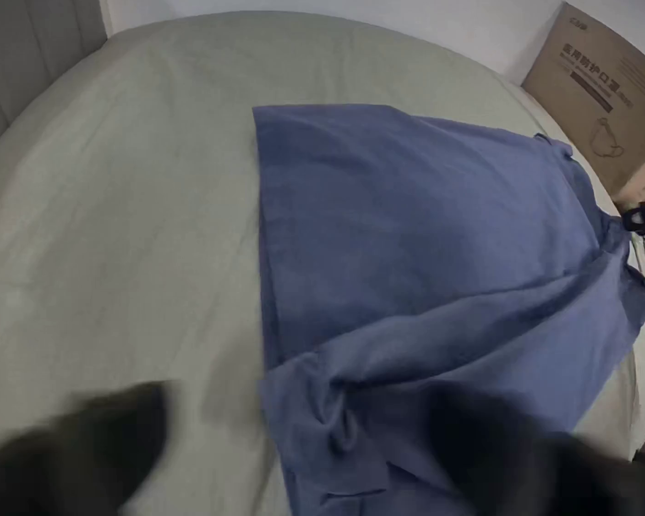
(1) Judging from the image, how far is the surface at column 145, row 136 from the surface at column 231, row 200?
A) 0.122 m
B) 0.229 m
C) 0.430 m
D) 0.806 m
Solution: A
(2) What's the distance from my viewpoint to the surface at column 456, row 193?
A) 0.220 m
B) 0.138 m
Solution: A
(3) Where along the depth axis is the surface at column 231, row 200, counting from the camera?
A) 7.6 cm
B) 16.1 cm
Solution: B
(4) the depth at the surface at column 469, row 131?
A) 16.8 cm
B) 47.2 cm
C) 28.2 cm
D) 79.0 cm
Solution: C
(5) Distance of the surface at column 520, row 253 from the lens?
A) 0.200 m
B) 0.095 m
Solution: A
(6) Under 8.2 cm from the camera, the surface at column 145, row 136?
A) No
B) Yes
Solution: A
